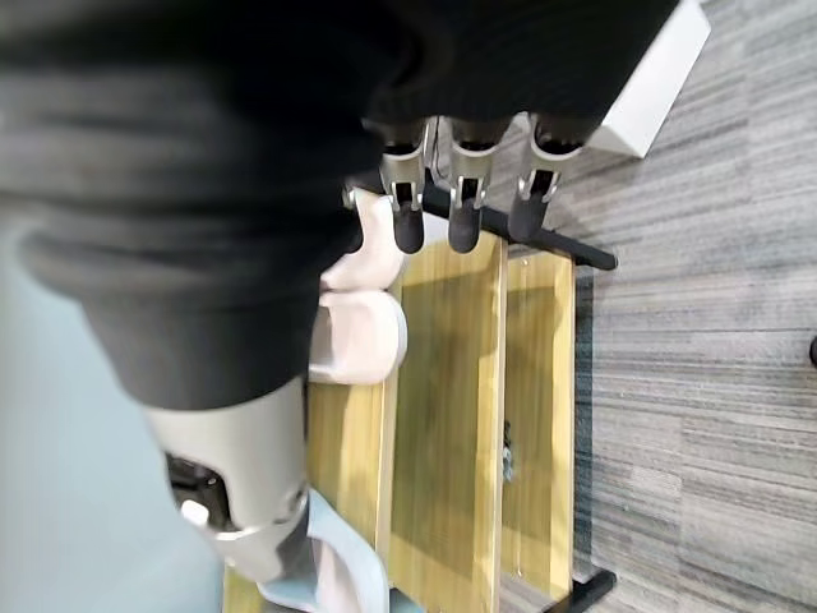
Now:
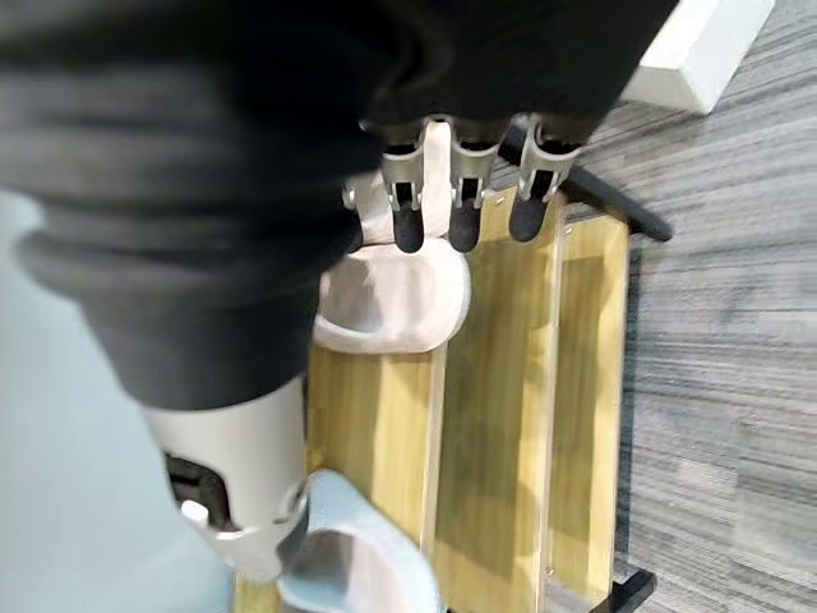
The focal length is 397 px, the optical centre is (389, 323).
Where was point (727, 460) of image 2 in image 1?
[671, 466]
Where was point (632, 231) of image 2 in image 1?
[577, 264]
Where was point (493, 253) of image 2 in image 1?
[451, 288]
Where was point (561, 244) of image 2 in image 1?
[505, 280]
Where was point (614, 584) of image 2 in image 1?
[575, 582]
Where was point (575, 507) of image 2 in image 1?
[538, 513]
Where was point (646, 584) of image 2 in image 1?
[605, 582]
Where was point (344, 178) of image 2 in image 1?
on the gripper
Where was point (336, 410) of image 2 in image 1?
[314, 432]
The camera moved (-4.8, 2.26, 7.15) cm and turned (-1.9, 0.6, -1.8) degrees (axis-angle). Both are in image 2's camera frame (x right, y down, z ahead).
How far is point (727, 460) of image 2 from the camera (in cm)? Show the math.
In image 1: (671, 466)
Lens distortion: small
Corrected for the turn = (671, 466) rotated by (1.9, -0.6, 1.8) degrees = (657, 459)
Parallax in x = 657 − 727 = -70 px
Pixels from centre = 657 − 389 = 268 px
Depth = (focal length × move right − pixels from centre × move ahead) / parallax = (397 × (-4.8) − 268 × 7.15) / (-70) = (-1905.6 − 1916.2) / (-70) = -3821.8 / (-70) = 54.6 cm
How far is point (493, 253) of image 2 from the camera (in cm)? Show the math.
In image 1: (451, 288)
Lens distortion: small
Corrected for the turn = (451, 288) rotated by (1.9, -0.6, 1.8) degrees = (448, 277)
Parallax in x = 448 − 493 = -45 px
Pixels from centre = 448 − 389 = 59 px
Depth = (focal length × move right − pixels from centre × move ahead) / parallax = (397 × (-4.8) − 59 × 7.15) / (-45) = (-1905.6 − 421.85) / (-45) = -2327.45 / (-45) = 51.7 cm
